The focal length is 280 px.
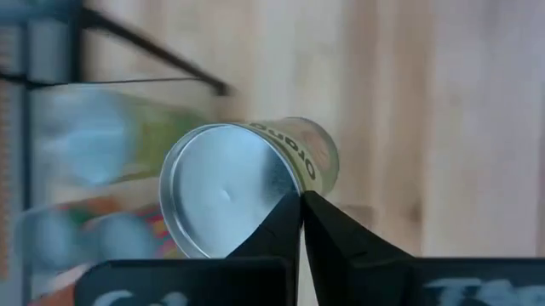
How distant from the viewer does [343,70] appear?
0.262 metres

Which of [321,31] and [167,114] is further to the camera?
[321,31]

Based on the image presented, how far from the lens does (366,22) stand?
256mm

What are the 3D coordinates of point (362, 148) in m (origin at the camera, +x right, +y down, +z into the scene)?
(0.082, -0.007, 0.259)

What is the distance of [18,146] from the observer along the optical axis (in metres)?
0.373

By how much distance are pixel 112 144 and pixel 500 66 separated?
0.300m

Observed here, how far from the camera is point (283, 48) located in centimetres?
27.7

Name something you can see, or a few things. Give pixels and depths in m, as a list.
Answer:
- green can [255, 184]: 0.120 m

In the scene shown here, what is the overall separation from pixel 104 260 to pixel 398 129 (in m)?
0.268

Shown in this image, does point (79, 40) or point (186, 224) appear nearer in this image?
point (186, 224)

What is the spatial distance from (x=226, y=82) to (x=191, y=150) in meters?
0.186

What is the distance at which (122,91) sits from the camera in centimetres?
27.5

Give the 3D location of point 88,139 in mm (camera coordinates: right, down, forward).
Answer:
(-113, -10, 166)

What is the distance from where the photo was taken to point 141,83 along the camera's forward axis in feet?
0.884

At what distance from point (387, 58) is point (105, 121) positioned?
0.234 m

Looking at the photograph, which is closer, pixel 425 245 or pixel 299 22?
pixel 425 245

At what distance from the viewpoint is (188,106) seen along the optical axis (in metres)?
0.253

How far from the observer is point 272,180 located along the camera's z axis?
0.118 m
